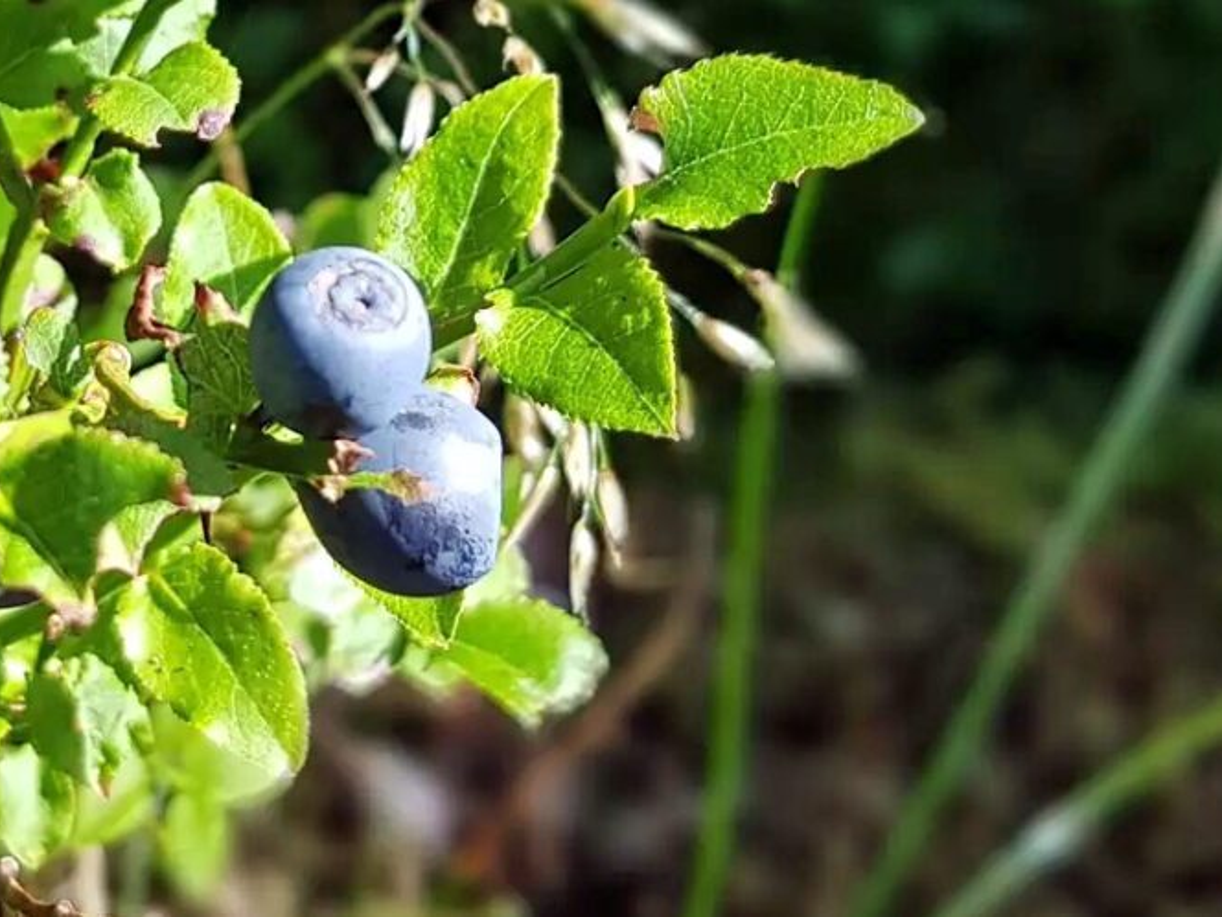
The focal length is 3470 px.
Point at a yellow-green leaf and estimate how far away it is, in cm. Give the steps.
Location: (759, 135)
Edges: (643, 186), (906, 100)
Apparent size = sqrt((906 - 643)**2 + (186 - 100)**2) = 277 px
True size ~ 1.2 cm
Distance from the camera = focal length * true size / apparent size = 3470 * 1.2 / 277 = 15.0 cm
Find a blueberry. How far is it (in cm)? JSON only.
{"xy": [429, 522], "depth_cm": 14.8}
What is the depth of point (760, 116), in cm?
15.5
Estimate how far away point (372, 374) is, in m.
0.143
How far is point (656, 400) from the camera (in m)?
0.148
